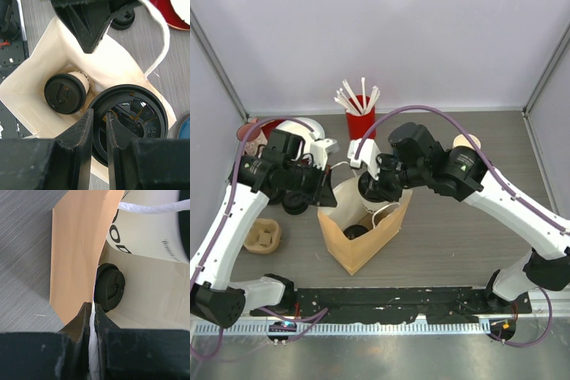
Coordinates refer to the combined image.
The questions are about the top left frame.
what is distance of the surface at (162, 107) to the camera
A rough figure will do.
15cm.
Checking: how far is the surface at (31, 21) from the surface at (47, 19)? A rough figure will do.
5cm
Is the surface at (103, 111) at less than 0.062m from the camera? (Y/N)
N
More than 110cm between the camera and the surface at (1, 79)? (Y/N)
N
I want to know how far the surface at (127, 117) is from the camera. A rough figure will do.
I'd estimate 15cm.
